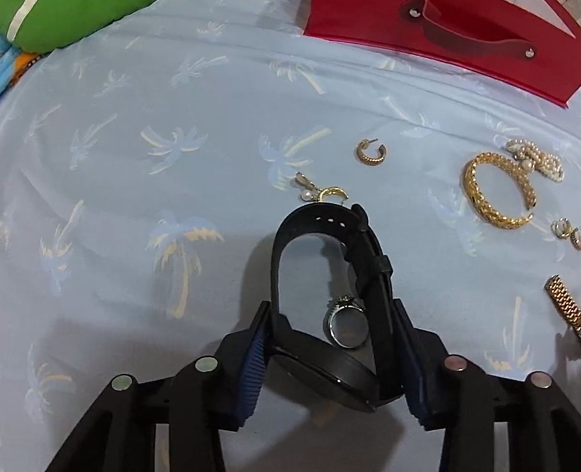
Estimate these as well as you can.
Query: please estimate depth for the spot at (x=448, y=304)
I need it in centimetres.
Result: 13.0 centimetres or so.
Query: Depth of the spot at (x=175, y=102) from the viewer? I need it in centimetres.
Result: About 19.5 centimetres from the camera.
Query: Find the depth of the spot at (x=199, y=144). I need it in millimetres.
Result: That's 175 millimetres.
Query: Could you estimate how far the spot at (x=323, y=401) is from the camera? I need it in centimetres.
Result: Close to 11.3 centimetres.
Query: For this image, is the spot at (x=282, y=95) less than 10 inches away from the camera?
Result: Yes
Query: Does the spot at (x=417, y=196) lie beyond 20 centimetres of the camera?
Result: No
